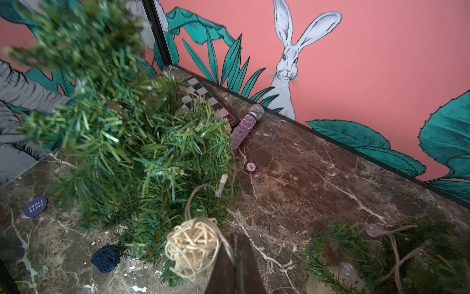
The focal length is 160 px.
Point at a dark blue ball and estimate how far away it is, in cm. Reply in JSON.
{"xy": [105, 258], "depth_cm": 19.4}
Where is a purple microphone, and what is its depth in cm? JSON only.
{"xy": [248, 127], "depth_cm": 50.9}
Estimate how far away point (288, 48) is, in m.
0.453
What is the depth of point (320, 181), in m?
0.456
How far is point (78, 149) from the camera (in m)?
0.137
